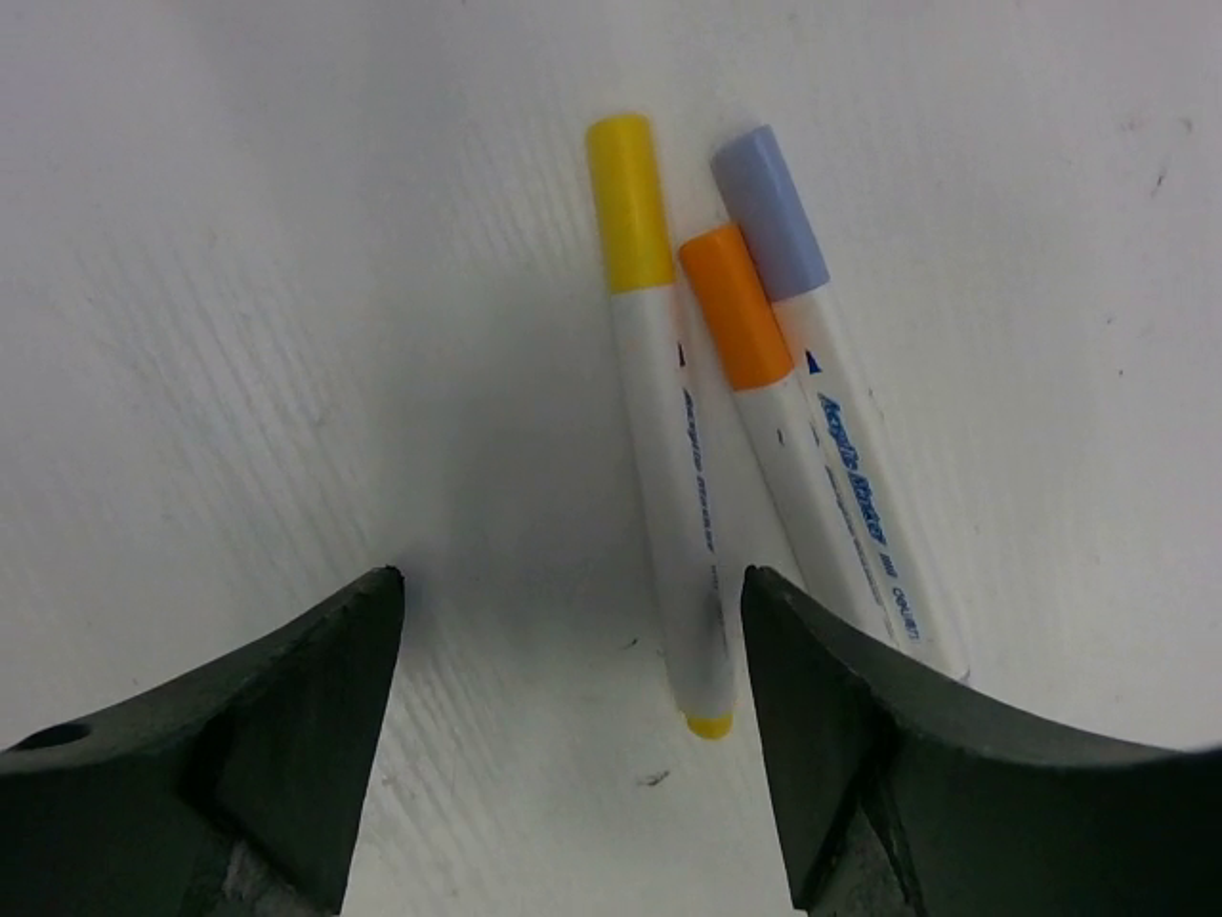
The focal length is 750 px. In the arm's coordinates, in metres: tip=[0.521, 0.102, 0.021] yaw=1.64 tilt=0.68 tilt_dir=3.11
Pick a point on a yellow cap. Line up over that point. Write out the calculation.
Yellow cap: at (638, 262)
Spot straight below the gripper: (581, 580)
Error right in the picture: about 0.010 m
Error up in the picture: about 0.062 m
Picture right, in the arm's axes = (cos(yaw), sin(yaw)) = (cos(1.64), sin(1.64)) = (-0.069, 0.998)
Picture up, in the arm's axes = (-sin(yaw), cos(yaw)) = (-0.998, -0.069)
Move = error right * picture right + error up * picture up = 0.010 * (-0.069, 0.998) + 0.062 * (-0.998, -0.069) = (-0.063, 0.006) m
New position = tip + move = (0.521, 0.102) + (-0.063, 0.006) = (0.458, 0.108) m
Length of the move = sqrt((-0.063)^2 + 0.006^2) = 0.063 m
Lined up before the move (within 0.02 m)? 0.063 >= 0.02, so no
